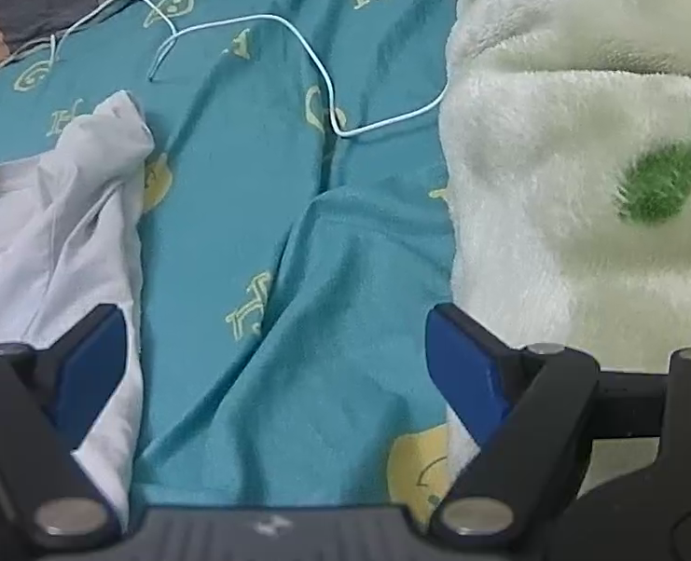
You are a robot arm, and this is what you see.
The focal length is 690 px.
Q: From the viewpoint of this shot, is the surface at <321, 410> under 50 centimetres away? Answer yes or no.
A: yes
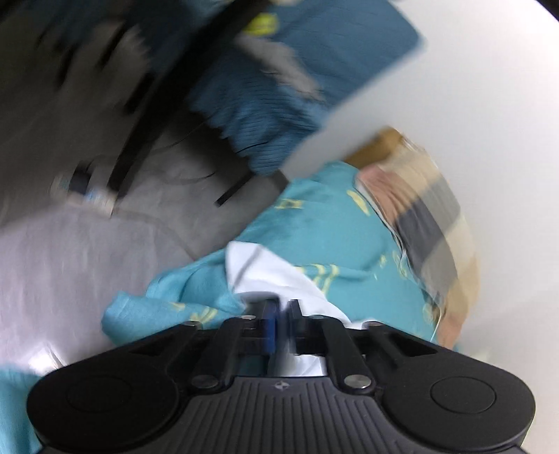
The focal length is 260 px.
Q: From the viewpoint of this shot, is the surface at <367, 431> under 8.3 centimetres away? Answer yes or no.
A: yes
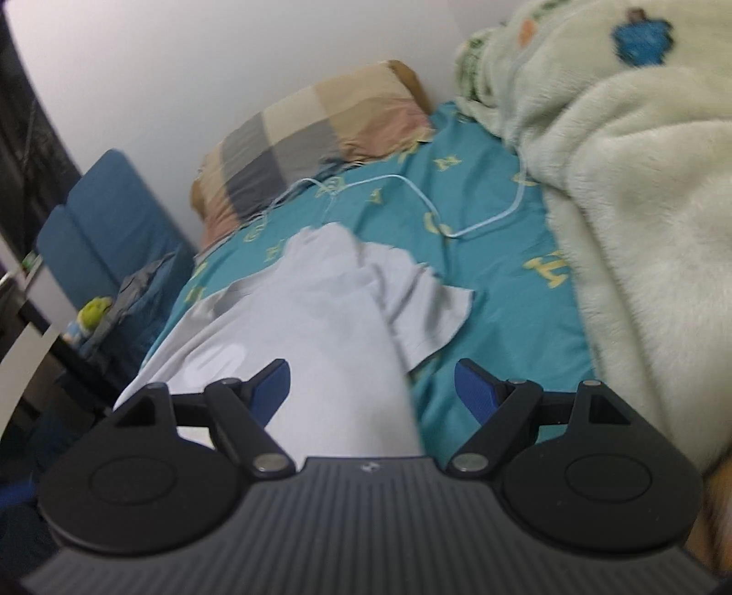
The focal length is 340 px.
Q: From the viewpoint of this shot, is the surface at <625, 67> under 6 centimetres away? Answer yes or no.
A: no
